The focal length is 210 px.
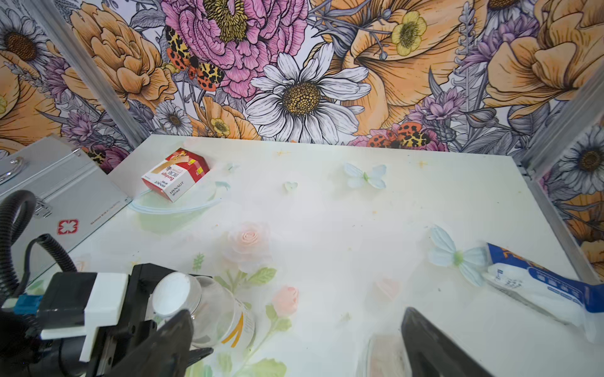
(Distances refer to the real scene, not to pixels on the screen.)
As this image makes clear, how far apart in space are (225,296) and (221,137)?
22.51 inches

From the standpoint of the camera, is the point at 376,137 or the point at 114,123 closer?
the point at 376,137

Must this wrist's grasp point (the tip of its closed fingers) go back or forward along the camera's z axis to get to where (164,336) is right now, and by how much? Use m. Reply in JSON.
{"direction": "back", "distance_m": 0.019}

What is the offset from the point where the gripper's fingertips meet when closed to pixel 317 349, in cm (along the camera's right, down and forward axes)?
(3.2, 16.4, 22.4)

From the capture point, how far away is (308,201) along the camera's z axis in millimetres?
499

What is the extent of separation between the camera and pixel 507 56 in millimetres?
402

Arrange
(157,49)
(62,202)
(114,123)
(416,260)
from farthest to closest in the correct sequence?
(114,123) > (157,49) > (62,202) > (416,260)

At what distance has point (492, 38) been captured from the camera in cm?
39.0

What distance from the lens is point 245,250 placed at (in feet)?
1.432

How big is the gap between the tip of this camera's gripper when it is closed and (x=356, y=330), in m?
0.289

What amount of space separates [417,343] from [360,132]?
0.568 metres

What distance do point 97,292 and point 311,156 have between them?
509mm

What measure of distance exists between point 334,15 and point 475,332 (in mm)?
564

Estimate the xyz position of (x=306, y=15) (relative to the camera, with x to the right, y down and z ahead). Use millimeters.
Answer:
(20, -342, 427)

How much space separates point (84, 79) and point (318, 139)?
2.314 feet

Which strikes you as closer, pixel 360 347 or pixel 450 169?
pixel 360 347

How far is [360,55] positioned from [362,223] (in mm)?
337

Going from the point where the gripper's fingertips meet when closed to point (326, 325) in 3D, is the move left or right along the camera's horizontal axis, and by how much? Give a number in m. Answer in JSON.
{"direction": "right", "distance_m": 0.048}

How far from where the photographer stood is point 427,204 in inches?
18.06

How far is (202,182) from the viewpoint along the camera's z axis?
58.1 cm

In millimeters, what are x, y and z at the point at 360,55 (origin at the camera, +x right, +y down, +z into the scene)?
(138, -285, 454)

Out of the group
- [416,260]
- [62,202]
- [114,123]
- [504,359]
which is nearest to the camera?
[504,359]

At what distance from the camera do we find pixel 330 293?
36.7 cm

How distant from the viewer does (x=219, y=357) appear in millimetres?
325

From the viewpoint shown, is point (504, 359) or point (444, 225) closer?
point (504, 359)

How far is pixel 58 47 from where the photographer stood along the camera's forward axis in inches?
22.12

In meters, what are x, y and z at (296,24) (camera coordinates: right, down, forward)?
(-0.001, -0.337, 0.442)
